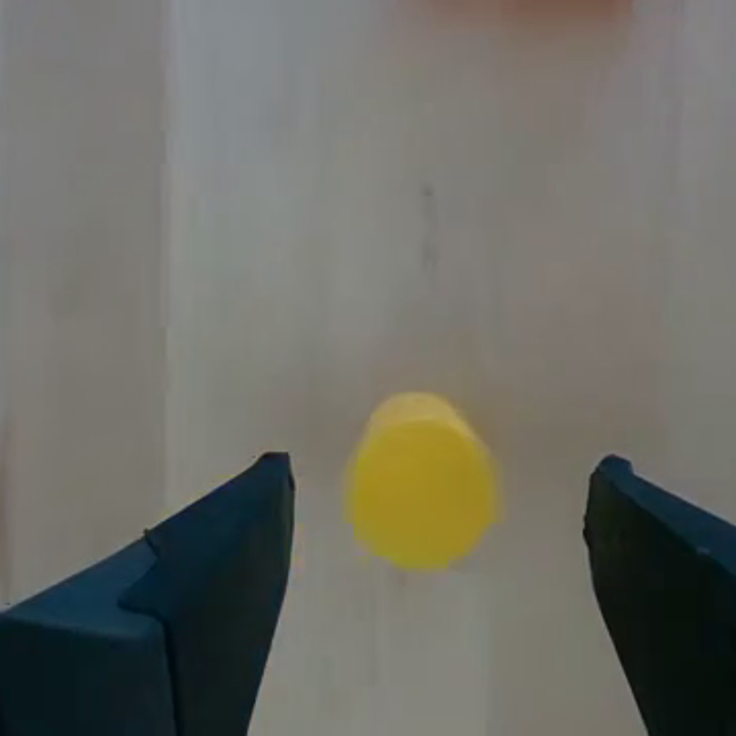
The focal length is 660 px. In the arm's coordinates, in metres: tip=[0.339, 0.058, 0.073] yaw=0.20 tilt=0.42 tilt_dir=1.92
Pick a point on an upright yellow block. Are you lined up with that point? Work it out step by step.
Upright yellow block: pixel (420, 481)
Where the gripper would land: (435, 482)
Offset right in the picture ≈ -0.003 m
Offset up in the picture ≈ 0.001 m
Picture right, in the arm's axes = (cos(yaw), sin(yaw)) = (cos(0.20), sin(0.20)) = (0.980, 0.199)
Picture up, in the arm's axes = (-sin(yaw), cos(yaw)) = (-0.199, 0.980)
Move = offset right × picture right + offset up × picture up = -0.003 × (0.980, 0.199) + 0.001 × (-0.199, 0.980) = (-0.003, 0.000) m
New position = tip + move = (0.339, 0.058) + (-0.003, 0.000) = (0.336, 0.058) m
Length of the move = √((-0.003)² + 0.000²) = 0.003 m
Lined up (within 0.02 m)? 0.003 < 0.02, so yes
